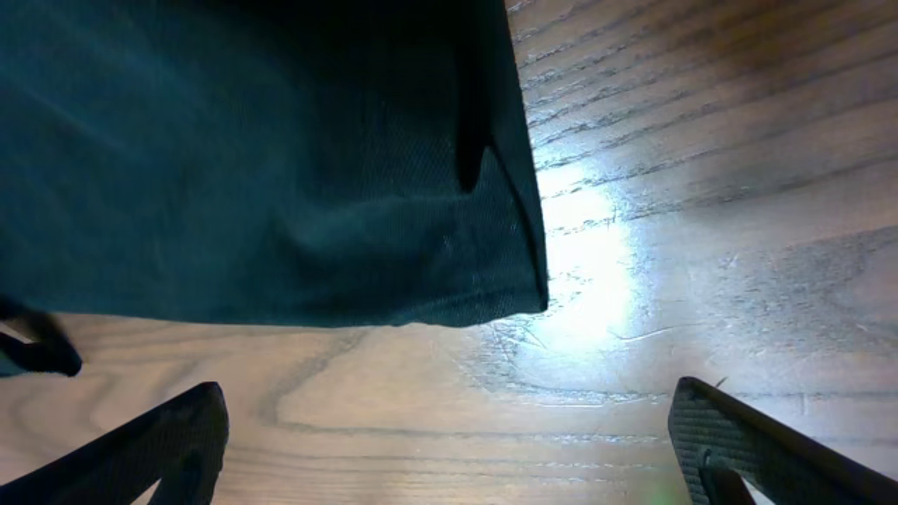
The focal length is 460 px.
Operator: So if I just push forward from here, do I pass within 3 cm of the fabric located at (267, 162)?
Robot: No.
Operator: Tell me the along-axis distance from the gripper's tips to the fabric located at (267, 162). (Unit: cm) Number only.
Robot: 7.0
